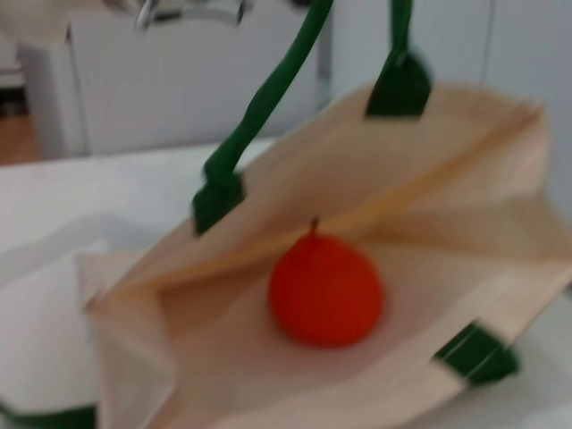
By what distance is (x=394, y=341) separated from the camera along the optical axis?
15.45 inches

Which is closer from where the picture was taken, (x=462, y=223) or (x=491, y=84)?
(x=462, y=223)

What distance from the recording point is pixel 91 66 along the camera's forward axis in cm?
82.3

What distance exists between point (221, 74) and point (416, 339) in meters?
0.621

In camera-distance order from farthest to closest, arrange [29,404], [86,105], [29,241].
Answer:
[86,105]
[29,241]
[29,404]

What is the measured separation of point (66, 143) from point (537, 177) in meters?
0.714

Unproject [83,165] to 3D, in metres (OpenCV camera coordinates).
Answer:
(-0.287, -0.069, 0.750)

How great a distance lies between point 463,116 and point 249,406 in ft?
0.795

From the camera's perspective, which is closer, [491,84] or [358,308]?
[358,308]

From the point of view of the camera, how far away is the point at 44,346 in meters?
0.408

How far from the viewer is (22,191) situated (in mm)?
667

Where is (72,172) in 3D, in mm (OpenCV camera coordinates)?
(-294, -59, 731)

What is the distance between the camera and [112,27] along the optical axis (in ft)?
2.668

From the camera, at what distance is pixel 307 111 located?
3.131ft

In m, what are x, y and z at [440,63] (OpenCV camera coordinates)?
(0.177, -0.182, 0.653)

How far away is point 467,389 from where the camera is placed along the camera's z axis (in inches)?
14.20

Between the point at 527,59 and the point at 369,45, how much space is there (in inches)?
13.09

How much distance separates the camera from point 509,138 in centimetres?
38.6

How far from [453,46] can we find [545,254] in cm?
30.9

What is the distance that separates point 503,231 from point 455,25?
30.6 cm

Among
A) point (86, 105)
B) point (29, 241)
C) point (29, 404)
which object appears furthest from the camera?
point (86, 105)

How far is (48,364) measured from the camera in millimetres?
393

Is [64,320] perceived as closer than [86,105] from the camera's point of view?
Yes
